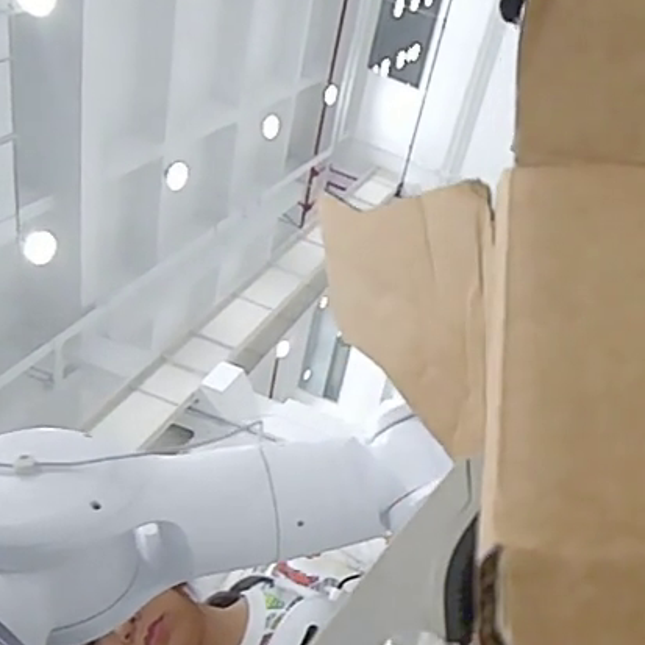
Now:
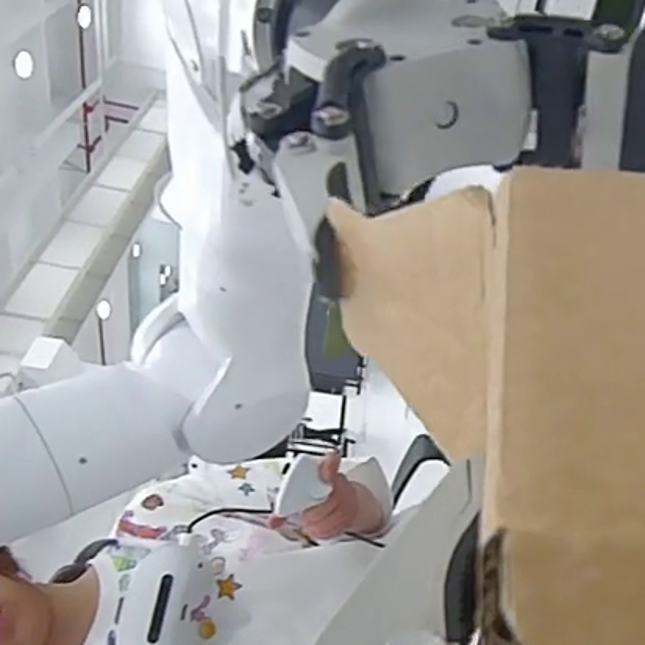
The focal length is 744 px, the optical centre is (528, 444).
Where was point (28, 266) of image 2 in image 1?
[230, 299]
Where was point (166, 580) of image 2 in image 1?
[311, 630]
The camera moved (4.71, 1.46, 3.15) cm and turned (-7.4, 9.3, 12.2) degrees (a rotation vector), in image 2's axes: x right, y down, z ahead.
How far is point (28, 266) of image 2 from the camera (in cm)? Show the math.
Match in image 1: (230, 299)
Lens distortion: too large to triangulate
Depth ≈ 562.6 cm
